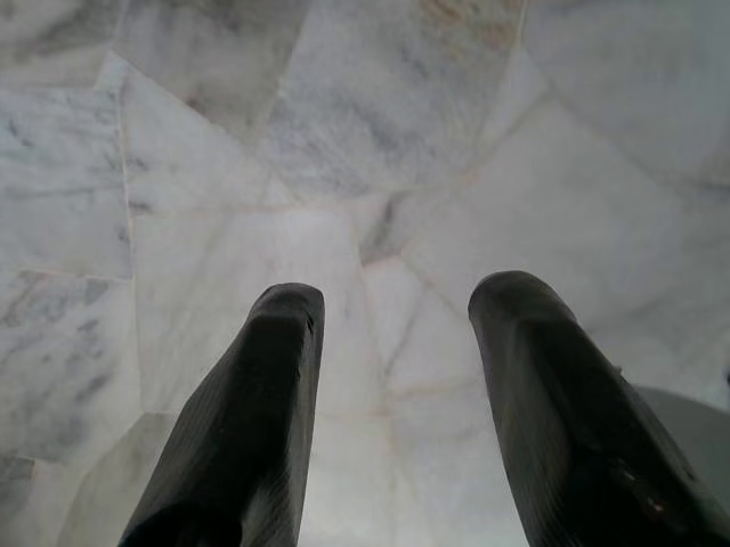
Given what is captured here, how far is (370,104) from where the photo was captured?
2.214ft

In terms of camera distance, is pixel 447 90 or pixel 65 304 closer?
pixel 447 90

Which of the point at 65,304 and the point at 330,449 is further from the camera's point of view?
the point at 65,304

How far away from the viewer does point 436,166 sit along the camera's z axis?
2.154 ft

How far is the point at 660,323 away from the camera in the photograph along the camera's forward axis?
0.606 meters

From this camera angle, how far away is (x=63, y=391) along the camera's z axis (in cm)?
76.4

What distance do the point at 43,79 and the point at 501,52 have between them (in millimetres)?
789

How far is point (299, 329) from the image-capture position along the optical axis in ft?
0.248

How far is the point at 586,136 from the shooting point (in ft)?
2.055

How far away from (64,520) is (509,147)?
3.053ft

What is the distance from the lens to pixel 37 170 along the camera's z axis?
805 millimetres

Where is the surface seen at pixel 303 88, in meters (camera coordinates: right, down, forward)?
(-0.097, -0.281, 0.693)

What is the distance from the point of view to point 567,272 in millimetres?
626

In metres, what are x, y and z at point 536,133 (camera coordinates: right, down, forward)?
(0.233, -0.195, 0.636)

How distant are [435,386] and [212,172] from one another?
18.42 inches

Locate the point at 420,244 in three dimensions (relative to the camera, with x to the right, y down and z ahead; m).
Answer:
(0.074, -0.043, 0.658)

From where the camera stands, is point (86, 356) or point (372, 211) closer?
point (372, 211)

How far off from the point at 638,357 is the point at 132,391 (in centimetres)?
75.0

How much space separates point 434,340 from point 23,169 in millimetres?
776

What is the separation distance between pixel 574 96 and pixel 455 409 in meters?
0.465

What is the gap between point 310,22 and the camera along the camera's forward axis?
694 millimetres
